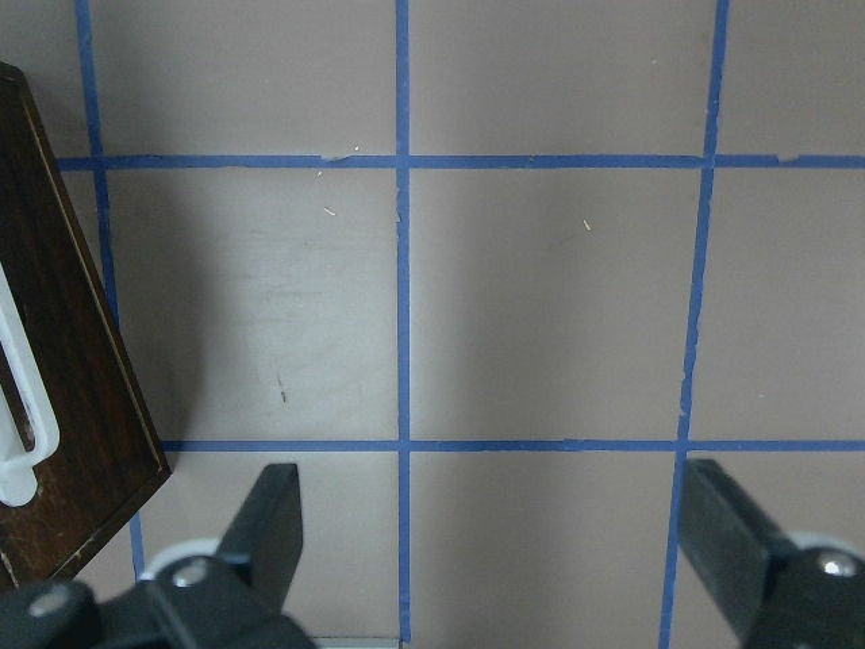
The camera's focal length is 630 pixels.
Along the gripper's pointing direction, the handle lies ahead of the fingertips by 18.3 cm.
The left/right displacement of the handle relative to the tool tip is 26.0 cm left.
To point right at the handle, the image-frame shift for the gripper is down.
